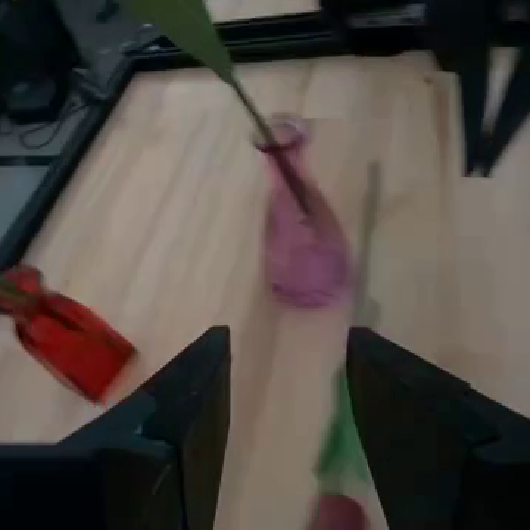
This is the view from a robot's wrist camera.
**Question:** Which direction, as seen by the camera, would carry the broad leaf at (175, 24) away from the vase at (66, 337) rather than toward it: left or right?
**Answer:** right

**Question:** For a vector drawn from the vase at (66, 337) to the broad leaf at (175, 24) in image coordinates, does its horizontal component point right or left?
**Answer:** right

